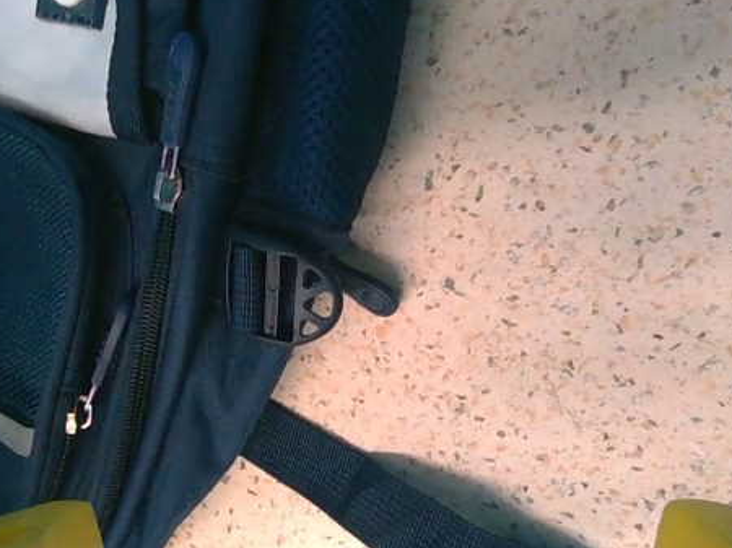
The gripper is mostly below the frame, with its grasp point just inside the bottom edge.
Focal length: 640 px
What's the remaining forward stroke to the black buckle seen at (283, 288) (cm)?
about 9.3 cm
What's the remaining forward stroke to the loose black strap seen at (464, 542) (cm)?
about 7.0 cm
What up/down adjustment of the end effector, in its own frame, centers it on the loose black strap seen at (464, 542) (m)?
down: 0.079 m
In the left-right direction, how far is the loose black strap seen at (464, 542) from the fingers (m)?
right: 0.028 m
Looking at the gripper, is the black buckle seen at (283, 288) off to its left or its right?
left
